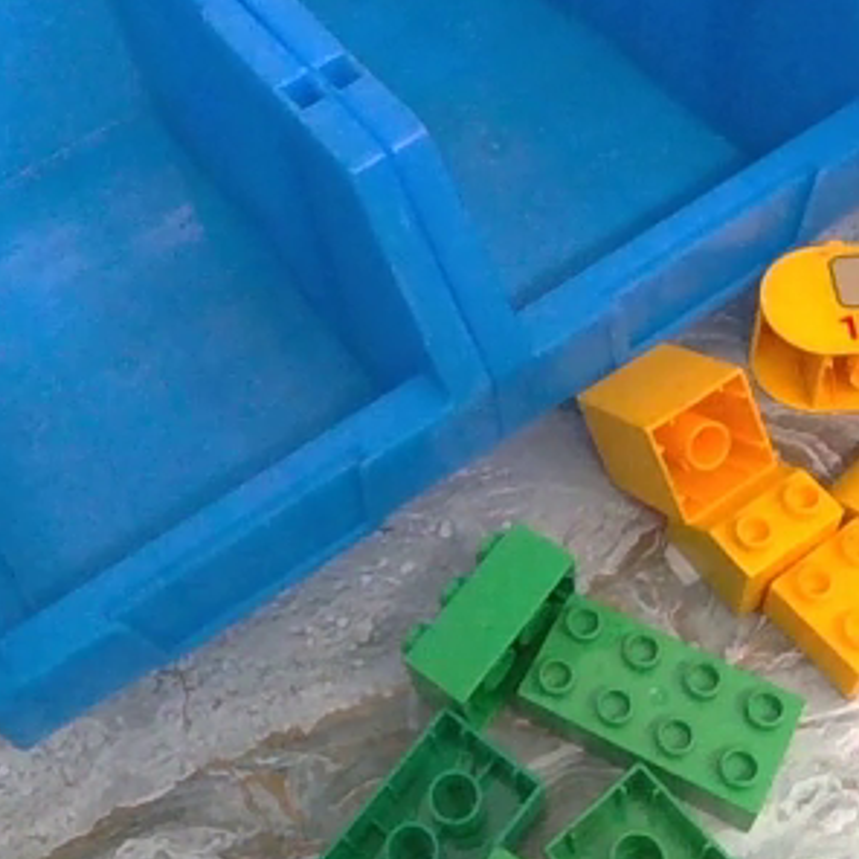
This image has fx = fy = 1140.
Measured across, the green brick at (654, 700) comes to 1.3 in.
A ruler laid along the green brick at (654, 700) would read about 2.5 in.
